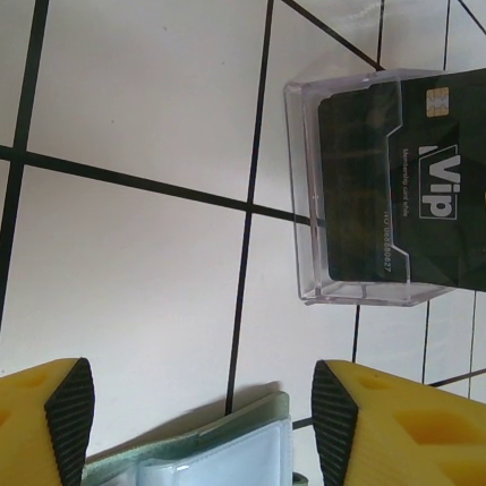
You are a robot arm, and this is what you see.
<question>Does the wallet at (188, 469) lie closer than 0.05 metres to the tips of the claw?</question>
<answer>no</answer>
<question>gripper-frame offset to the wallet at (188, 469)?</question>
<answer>0.004 metres to the left, 0.077 metres down, 0.032 metres forward</answer>
